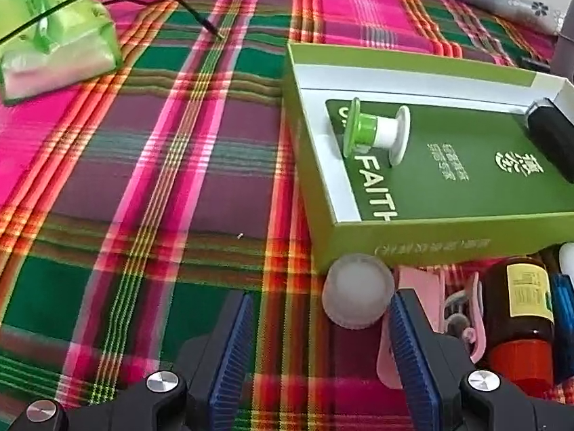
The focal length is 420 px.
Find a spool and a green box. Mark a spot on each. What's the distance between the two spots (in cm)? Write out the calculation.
Spool: at (366, 132), depth ≈ 21.6 cm
Green box: at (497, 199), depth ≈ 23.1 cm
Offset across the image ≈ 8.8 cm
Depth offset = 23.1 - 21.6 = 1.5 cm
Straight-line distance = sqrt(offset across the image^2 + depth offset^2) = sqrt(8.8^2 + 1.5^2) = 8.9 cm
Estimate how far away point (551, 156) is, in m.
0.269
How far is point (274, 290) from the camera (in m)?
0.171
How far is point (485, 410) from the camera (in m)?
0.069
